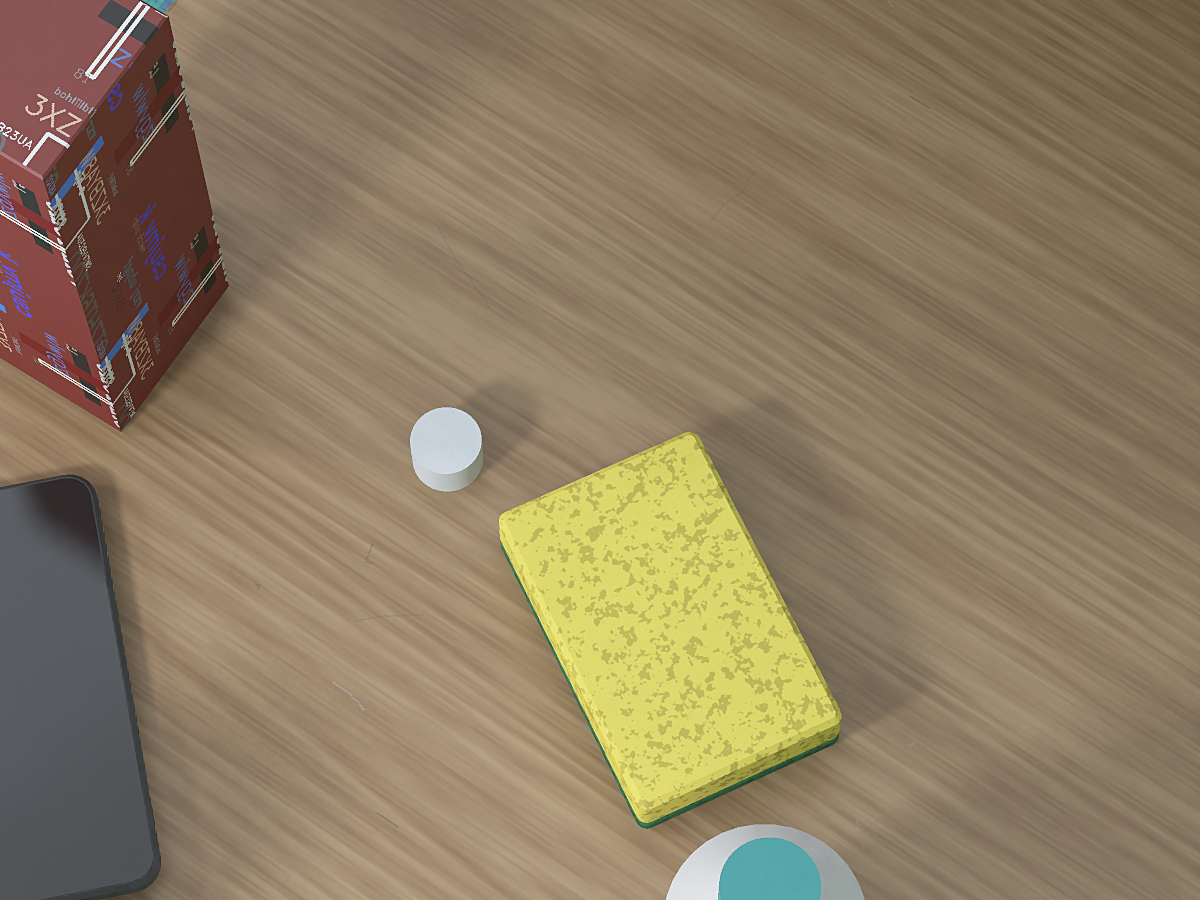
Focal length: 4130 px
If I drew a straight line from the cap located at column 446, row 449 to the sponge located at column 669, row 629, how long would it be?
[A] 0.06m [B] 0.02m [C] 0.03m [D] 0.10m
[D] 0.10m
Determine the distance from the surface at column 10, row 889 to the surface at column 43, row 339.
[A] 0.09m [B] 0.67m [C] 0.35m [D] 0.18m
[D] 0.18m
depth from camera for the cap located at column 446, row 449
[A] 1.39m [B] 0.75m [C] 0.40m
[A] 1.39m
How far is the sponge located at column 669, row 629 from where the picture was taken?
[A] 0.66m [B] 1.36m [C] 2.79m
[B] 1.36m
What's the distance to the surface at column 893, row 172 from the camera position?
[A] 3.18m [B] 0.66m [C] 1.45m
[C] 1.45m
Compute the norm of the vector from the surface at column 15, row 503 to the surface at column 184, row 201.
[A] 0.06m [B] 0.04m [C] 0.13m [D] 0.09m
[C] 0.13m
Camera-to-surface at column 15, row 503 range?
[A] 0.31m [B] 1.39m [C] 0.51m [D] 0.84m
[B] 1.39m
